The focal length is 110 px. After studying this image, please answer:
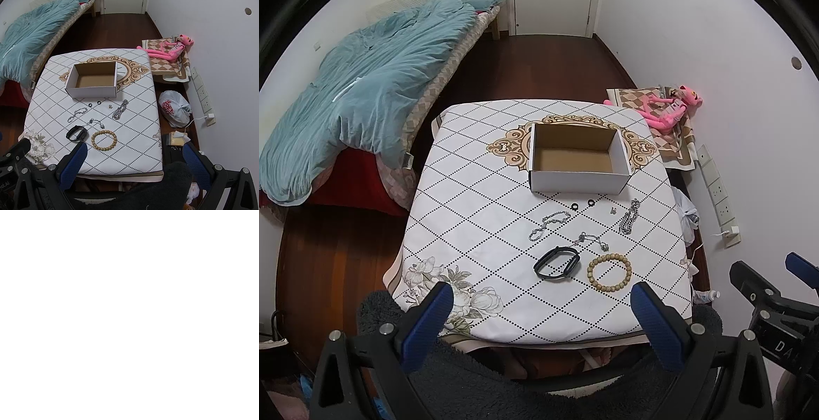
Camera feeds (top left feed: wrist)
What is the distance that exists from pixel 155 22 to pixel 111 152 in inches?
76.25

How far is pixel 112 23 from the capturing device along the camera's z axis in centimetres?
158.5

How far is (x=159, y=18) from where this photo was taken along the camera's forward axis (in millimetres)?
1281

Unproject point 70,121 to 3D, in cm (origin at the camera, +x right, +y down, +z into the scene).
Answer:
(-21.5, 5.8, 37.0)

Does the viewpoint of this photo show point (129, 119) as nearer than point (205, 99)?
Yes

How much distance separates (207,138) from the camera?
60.3cm

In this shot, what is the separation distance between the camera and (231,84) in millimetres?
409

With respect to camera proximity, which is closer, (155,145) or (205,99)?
(155,145)

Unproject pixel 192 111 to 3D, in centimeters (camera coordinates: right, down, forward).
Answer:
(49.7, 4.4, 80.8)

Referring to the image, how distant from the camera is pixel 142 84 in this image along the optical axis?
17.89 inches

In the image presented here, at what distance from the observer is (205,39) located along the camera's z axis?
0.55 m

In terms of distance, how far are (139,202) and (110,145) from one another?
0.678 feet

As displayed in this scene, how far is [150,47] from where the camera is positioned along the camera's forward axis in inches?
36.23

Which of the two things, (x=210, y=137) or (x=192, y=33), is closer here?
(x=210, y=137)

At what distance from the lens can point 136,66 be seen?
1.634ft

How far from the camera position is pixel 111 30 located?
145.7 centimetres

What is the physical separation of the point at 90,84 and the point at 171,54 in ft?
2.01

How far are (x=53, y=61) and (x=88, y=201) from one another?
0.69 meters

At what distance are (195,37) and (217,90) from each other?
44.3cm

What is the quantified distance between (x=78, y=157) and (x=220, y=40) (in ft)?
2.55

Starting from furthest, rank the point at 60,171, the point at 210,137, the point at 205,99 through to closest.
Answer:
the point at 205,99
the point at 210,137
the point at 60,171

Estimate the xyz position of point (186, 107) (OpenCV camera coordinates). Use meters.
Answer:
(0.395, 0.015, 0.722)

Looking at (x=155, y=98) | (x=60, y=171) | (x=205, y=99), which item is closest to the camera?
(x=60, y=171)
